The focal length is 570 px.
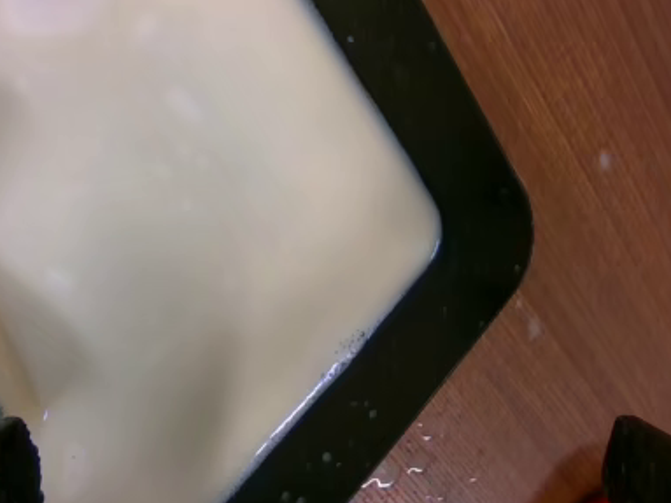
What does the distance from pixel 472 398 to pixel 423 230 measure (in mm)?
81

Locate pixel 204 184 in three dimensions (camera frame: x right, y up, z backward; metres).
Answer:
(-0.040, 0.020, -0.171)

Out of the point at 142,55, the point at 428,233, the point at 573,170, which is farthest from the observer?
the point at 573,170

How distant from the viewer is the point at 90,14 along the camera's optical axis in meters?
0.151

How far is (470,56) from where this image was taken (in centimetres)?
22.7

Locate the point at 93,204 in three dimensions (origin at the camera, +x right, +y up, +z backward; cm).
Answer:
(-6.7, 1.3, -15.6)

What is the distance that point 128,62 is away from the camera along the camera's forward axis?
0.516 feet

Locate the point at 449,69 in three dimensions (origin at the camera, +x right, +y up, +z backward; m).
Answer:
(0.033, 0.054, -0.168)

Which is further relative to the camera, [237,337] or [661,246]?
[661,246]

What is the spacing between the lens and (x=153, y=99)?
16.2cm

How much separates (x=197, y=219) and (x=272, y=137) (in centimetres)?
3.6

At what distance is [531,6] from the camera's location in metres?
0.243

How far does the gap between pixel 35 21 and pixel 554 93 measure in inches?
8.18

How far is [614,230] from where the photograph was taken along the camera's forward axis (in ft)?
0.938

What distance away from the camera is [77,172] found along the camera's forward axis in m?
0.153

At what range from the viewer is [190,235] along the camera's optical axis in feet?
0.559

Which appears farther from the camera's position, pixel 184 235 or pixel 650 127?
pixel 650 127

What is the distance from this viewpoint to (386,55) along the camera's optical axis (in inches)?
7.03

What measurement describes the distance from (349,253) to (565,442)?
0.164m

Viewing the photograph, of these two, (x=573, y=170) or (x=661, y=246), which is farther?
(x=661, y=246)

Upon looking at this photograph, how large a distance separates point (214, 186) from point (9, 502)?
105mm

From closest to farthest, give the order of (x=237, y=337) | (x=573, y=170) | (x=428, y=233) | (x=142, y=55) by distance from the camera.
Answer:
(x=142, y=55), (x=237, y=337), (x=428, y=233), (x=573, y=170)

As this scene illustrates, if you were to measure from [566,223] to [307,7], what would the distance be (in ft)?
0.519
